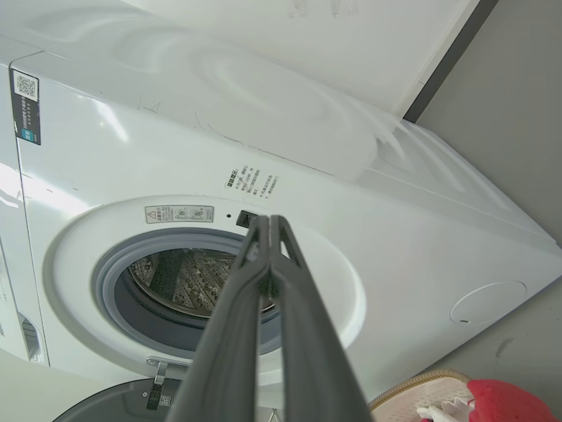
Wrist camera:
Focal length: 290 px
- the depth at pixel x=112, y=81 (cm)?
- 26.7 centimetres
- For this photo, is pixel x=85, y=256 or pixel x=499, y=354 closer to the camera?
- Pixel x=85, y=256
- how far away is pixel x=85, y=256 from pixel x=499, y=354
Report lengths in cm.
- 67.3 centimetres
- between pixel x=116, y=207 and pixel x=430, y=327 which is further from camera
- Pixel x=430, y=327
